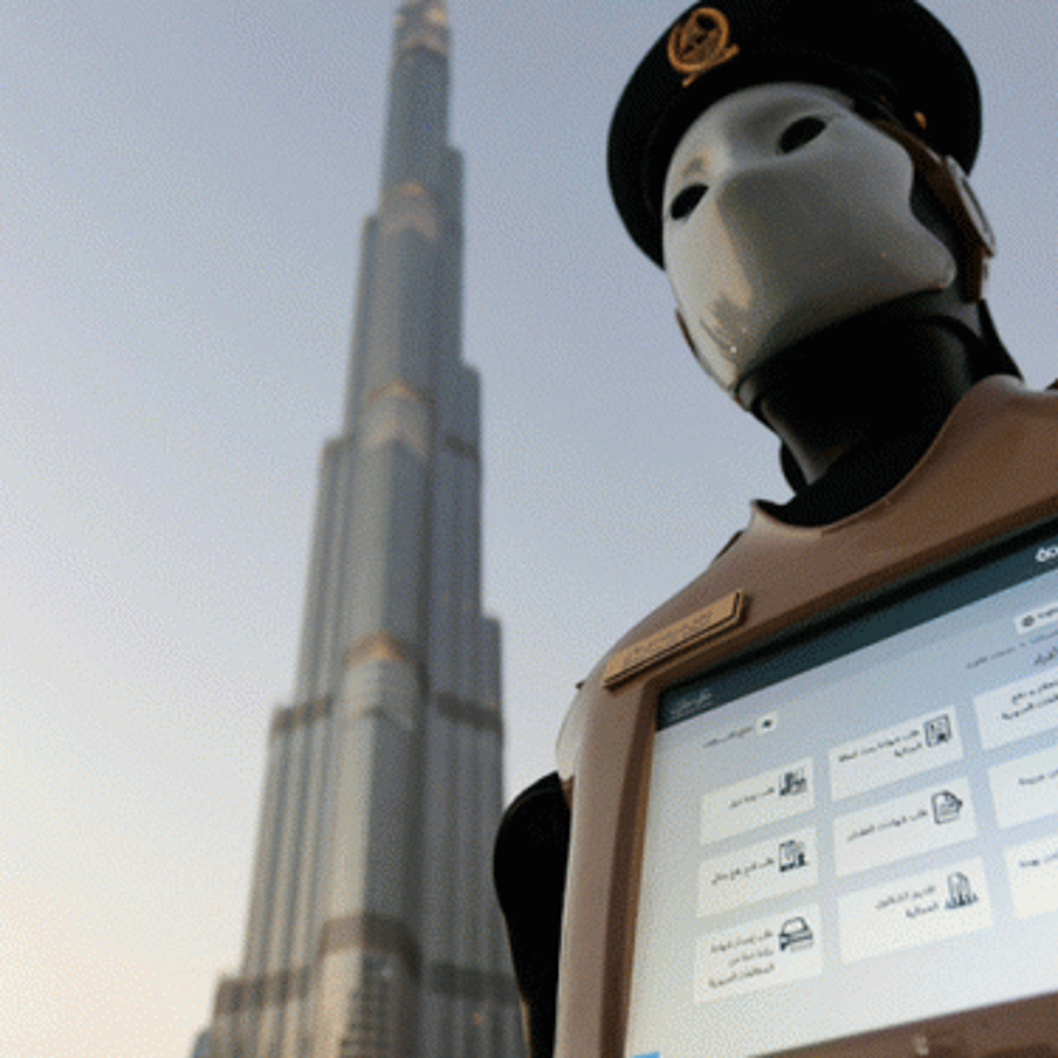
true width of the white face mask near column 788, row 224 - 158 mm
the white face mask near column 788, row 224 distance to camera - 759 mm
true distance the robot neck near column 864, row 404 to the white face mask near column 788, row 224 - 109 mm
